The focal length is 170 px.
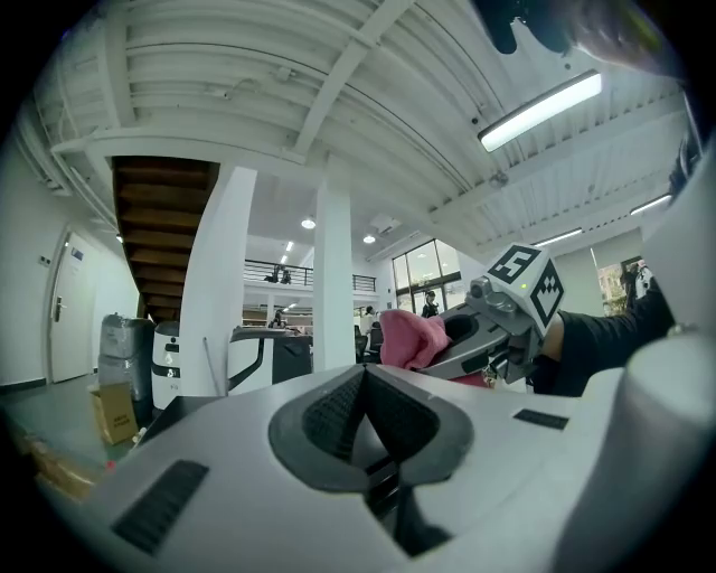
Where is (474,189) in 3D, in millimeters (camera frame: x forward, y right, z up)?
(1727, 1400, 1146)

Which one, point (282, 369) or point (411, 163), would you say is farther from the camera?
point (411, 163)

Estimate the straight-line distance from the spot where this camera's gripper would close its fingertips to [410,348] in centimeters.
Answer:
6.2

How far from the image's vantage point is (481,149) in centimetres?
122.1

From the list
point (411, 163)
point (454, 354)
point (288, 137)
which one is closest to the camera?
point (454, 354)

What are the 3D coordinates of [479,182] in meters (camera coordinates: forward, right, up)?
(1.669, 1.445, 1.221)

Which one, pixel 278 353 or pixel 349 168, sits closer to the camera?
pixel 278 353

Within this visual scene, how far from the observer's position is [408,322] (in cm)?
15.9

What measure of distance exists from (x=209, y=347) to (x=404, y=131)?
2.404 m

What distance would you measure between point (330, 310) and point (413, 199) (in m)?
1.805

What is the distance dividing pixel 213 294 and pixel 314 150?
5.205ft

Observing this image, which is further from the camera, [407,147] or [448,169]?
[448,169]

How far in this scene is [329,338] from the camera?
0.998m

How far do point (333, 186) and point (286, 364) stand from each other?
152.0 centimetres

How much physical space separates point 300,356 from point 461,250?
3.244 metres

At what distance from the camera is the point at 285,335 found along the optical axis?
4.166 feet

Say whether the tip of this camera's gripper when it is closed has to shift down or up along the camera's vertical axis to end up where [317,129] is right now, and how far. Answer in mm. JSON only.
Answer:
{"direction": "up", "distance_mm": 1181}

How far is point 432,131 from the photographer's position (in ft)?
3.738

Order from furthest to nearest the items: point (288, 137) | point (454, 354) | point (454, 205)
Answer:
1. point (454, 205)
2. point (288, 137)
3. point (454, 354)

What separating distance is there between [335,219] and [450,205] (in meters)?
1.722

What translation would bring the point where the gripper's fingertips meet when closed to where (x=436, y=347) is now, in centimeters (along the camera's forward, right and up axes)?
(3.8, 6.3, -1.0)

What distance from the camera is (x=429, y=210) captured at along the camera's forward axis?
2.270m

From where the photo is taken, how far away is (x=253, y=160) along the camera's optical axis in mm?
1073

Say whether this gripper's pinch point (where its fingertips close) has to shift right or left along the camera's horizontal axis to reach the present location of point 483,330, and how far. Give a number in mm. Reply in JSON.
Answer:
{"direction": "right", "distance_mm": 121}

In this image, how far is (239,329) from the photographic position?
1.199m

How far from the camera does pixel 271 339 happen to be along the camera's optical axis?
1.203 meters

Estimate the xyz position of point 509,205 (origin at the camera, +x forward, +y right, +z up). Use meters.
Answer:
(1.981, 2.264, 1.175)
